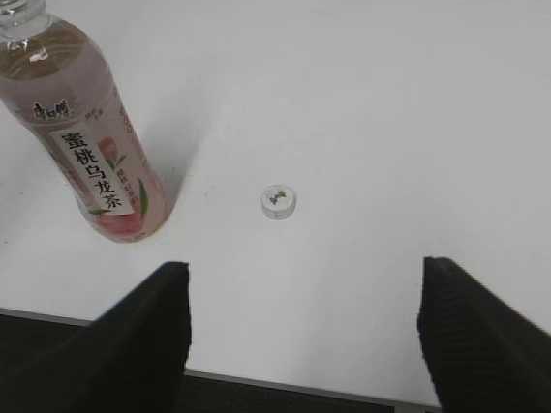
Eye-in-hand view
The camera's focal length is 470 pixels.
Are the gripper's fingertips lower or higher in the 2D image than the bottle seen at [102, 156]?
lower
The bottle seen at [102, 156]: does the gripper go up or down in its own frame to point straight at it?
down
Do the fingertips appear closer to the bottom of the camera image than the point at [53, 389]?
no
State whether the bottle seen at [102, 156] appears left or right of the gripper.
left
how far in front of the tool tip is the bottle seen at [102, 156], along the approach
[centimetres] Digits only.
19.6
